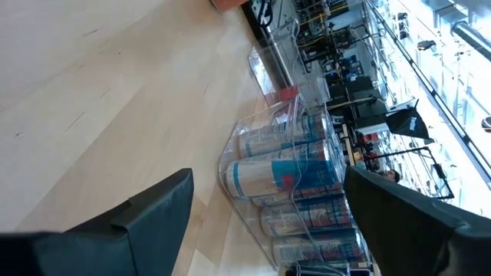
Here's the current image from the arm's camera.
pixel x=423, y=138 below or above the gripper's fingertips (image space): above
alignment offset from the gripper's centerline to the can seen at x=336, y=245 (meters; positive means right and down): [0.12, 0.21]
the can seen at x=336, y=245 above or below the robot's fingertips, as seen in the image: below
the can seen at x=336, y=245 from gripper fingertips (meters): 0.30
